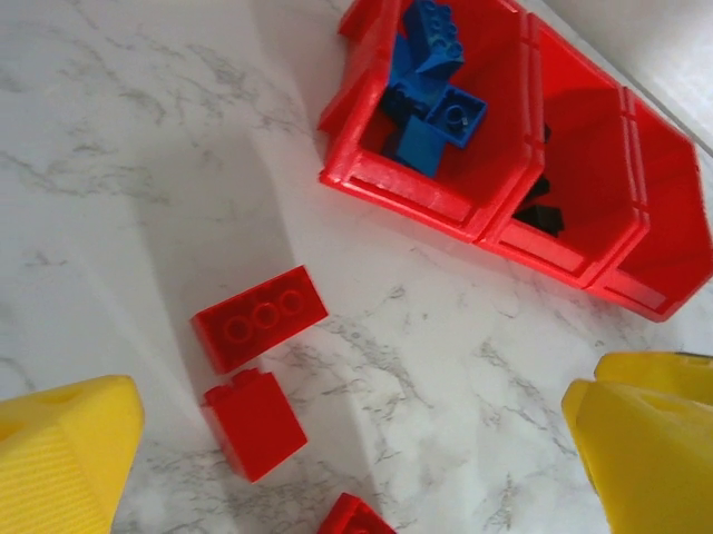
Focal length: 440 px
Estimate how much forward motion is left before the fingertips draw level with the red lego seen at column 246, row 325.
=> 10.5 centimeters
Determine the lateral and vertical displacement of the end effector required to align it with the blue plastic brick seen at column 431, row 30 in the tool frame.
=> 4.7 centimeters right, 6.6 centimeters up
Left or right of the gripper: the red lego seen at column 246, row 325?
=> left
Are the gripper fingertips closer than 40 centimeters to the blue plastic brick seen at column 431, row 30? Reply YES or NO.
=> YES
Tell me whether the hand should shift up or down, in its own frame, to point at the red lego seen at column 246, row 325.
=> down
